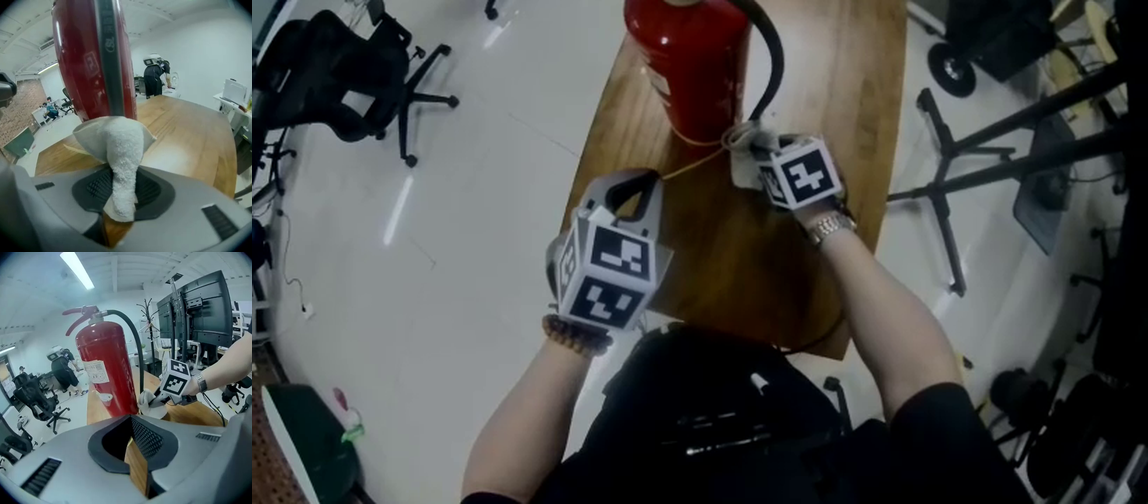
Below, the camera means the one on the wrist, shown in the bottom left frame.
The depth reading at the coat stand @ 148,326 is 1158 millimetres.
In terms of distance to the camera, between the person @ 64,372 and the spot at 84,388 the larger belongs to the spot at 84,388.
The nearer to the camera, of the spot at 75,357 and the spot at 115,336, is the spot at 115,336.
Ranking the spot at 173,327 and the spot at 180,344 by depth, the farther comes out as the spot at 180,344.
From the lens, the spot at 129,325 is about 173 millimetres away.
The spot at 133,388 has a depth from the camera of 237 millimetres.
